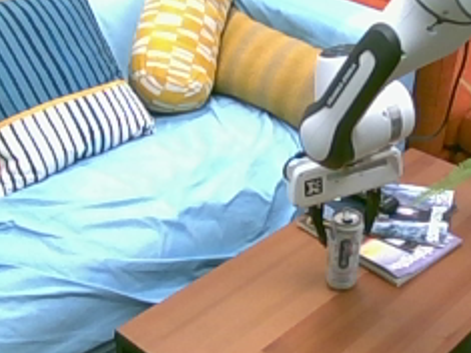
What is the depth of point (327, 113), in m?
1.081
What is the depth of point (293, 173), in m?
1.272
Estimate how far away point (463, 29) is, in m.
0.940
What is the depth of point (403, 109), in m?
1.139
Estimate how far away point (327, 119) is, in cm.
108.4
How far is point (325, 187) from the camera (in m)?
1.298
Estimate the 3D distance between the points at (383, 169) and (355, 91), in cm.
31.1
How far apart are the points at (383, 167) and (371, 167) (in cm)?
2.1
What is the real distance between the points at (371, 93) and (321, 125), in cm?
10.5
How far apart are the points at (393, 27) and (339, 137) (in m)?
0.174
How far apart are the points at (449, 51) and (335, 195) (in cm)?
38.9
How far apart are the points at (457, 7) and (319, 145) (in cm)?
27.8
